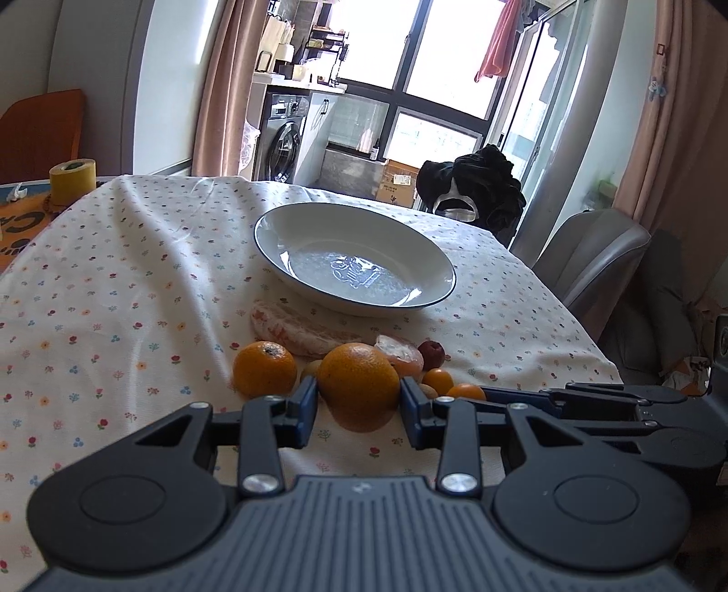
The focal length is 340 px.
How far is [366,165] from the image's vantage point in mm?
2723

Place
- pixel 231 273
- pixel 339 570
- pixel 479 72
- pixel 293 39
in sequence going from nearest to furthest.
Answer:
1. pixel 339 570
2. pixel 231 273
3. pixel 479 72
4. pixel 293 39

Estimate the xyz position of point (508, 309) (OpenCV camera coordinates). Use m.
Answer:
(0.181, 0.007, 0.389)

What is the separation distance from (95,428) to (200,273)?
0.577ft

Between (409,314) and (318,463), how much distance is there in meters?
0.184

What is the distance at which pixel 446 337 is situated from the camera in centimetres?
31.2

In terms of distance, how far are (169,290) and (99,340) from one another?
7.7 centimetres

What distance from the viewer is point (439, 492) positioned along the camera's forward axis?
0.058m

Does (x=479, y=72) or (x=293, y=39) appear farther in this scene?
(x=293, y=39)

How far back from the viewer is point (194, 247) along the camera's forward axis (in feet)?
1.061

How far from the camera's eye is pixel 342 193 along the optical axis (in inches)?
112.60

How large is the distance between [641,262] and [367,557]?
155.5 cm

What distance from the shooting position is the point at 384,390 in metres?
0.136

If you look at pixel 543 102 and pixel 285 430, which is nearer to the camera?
pixel 285 430

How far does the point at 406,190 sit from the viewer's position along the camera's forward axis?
2.448m

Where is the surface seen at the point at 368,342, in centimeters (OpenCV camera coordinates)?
(0.7, 3.2, 28.0)

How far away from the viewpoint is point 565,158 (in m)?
1.086

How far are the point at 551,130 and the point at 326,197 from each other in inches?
54.16

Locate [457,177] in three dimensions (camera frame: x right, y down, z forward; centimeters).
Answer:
(37.8, -49.2, 122.0)

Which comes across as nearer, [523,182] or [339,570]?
[339,570]

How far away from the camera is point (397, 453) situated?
0.649ft

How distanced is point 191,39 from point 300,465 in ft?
3.878

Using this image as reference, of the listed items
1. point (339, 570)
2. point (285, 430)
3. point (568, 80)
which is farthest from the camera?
point (568, 80)
